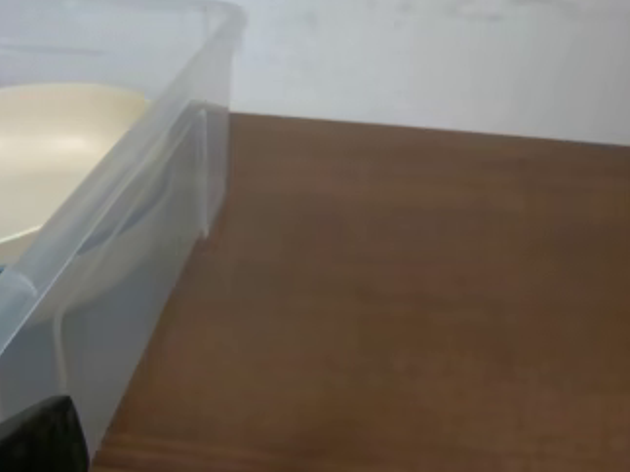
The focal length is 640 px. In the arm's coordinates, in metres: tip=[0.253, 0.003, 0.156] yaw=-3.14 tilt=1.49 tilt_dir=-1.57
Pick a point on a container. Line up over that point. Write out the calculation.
Container: at (49, 338)
Spot straight below the gripper: below the picture
Offset right in the picture: about -0.112 m
Offset up in the picture: about 0.100 m
Picture right, in the arm's axes = (cos(yaw), sin(yaw)) = (cos(-3.14), sin(-3.14)) = (-1.000, -0.002)
Picture up, in the arm's axes = (-sin(yaw), cos(yaw)) = (0.002, -1.000)
Move = offset right * picture right + offset up * picture up = -0.112 * (-1.000, -0.002) + 0.100 * (0.002, -1.000) = (0.112, -0.100) m
Goal = tip + move = (0.253, 0.003) + (0.112, -0.100) = (0.365, -0.097) m
Length of the move = sqrt(0.112^2 + (-0.100)^2) = 0.150 m
Lined up to begin with (within 0.02 m)? 0.150 >= 0.02, so no
